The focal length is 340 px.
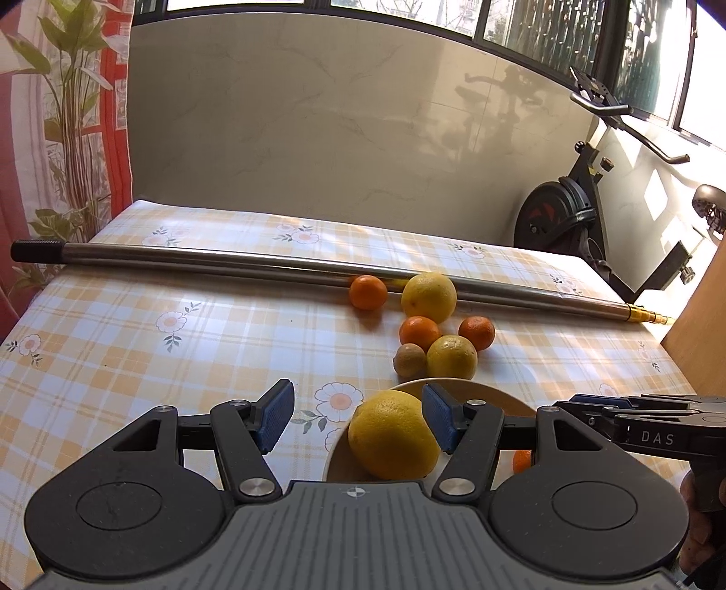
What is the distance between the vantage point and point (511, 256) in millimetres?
555

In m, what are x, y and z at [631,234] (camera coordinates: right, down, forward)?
(1.130, -0.295, 1.034)

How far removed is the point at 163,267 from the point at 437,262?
367 millimetres

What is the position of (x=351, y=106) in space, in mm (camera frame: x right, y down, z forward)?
(-22, -827, 1232)

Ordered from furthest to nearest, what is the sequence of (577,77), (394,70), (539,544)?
(394,70) > (577,77) > (539,544)

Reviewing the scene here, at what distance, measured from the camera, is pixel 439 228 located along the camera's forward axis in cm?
159.6

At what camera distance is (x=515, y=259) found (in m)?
0.549

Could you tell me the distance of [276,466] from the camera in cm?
21.0

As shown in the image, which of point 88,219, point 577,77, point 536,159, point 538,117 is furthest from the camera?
point 536,159

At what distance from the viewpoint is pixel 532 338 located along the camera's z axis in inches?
14.64

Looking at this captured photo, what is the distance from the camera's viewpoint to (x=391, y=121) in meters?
1.278

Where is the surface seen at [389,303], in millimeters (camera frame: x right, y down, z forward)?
(35, -3, 379)

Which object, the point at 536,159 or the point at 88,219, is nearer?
the point at 88,219

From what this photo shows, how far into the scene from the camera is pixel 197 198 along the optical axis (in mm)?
1409

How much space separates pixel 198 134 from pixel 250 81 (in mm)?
331

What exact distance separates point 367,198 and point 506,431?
1494 millimetres

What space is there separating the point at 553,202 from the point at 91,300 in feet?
4.905

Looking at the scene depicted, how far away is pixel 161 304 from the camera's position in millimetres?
311

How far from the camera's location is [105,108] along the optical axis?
57.8 centimetres

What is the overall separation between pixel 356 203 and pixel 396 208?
0.188 m

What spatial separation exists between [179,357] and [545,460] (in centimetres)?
28.3

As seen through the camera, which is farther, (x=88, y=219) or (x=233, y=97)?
(x=233, y=97)

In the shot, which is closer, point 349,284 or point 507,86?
point 349,284
